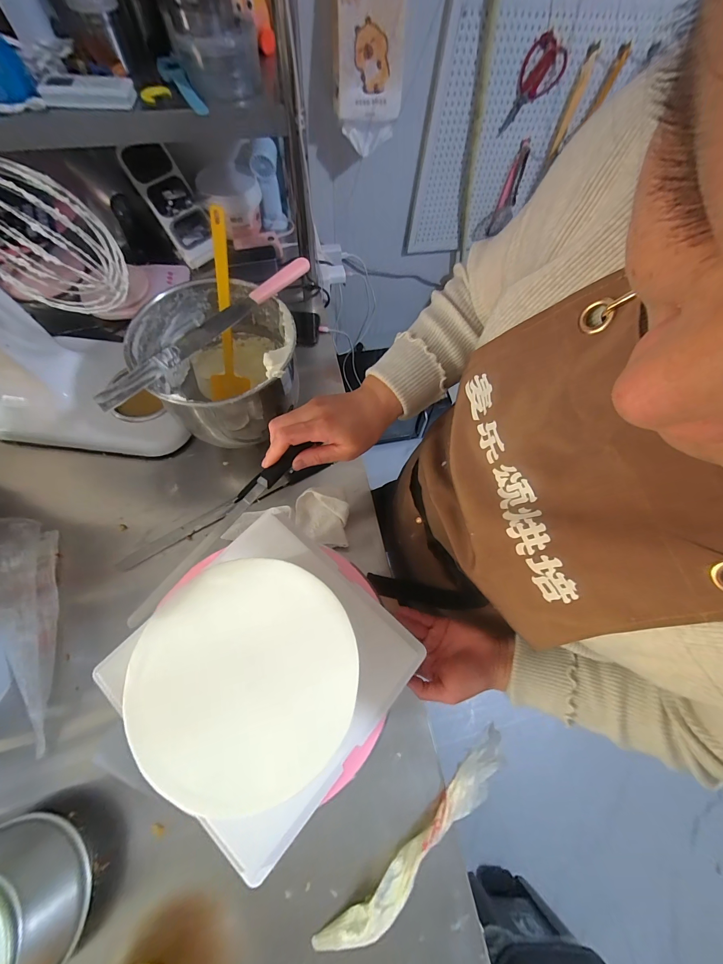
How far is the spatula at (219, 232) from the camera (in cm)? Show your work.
Edge pixels: (221, 206), (225, 399)
Actual size ≈ 30.1 cm
Apparent size = √((225 - 221)² + (399 - 206)²) = 193 px
Focal length ≈ 350 px
Distance = focal length × actual size / apparent size = 350 × 30.1 / 193 = 54.6 cm
